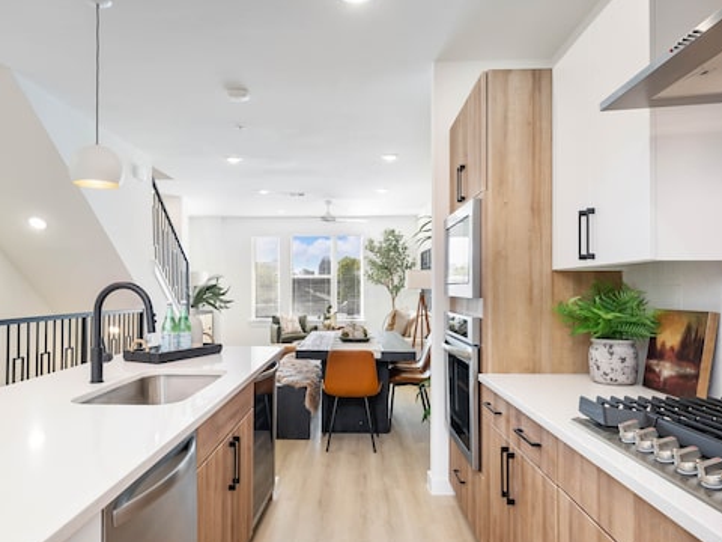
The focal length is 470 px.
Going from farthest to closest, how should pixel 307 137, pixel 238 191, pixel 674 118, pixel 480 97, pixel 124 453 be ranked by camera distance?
pixel 238 191 → pixel 307 137 → pixel 480 97 → pixel 674 118 → pixel 124 453

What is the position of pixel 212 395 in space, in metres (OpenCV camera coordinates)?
(-0.52, 0.43, 1.61)

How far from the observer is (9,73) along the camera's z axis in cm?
302

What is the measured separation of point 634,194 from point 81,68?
3236mm

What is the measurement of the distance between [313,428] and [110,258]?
258 cm

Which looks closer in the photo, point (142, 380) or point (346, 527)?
point (142, 380)

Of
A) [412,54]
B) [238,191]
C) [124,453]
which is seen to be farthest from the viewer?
[238,191]

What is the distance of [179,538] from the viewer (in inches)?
50.0

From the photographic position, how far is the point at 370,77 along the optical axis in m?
3.29

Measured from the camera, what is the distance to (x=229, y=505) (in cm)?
180

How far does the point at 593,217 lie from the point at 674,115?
45 cm

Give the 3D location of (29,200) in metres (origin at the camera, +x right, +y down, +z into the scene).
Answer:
(-2.89, -0.61, 3.99)

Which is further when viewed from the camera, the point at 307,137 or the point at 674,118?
the point at 307,137

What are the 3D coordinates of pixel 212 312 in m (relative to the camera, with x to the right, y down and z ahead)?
(-2.46, 0.69, 7.69)

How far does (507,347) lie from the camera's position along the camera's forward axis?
2.19 meters

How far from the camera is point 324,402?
4524 millimetres

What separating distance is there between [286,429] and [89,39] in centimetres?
325

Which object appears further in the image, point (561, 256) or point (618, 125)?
point (561, 256)

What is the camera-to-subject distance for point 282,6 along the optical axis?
241cm

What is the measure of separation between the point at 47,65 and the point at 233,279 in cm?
654

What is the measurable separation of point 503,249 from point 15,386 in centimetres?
209

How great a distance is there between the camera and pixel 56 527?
0.70 meters

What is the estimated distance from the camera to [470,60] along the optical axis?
3076 mm
